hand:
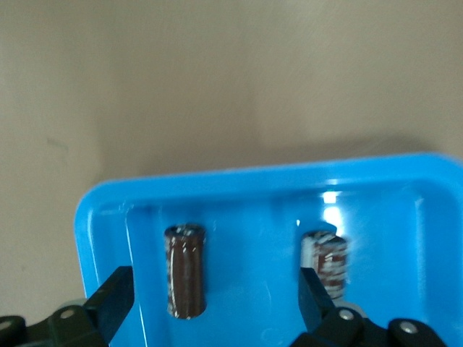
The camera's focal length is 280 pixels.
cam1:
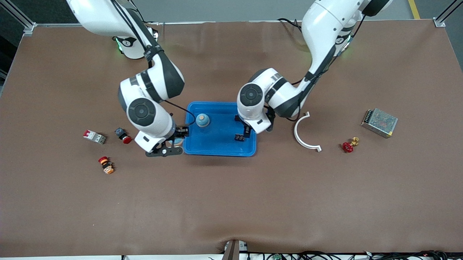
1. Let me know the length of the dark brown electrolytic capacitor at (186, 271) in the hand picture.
I'd put the dark brown electrolytic capacitor at (186, 271) in the hand picture at 6.8 cm.
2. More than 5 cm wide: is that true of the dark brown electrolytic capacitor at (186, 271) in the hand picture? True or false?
false
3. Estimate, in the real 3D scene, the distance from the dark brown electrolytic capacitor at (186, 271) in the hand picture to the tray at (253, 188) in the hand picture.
It comes to 7.6 cm.
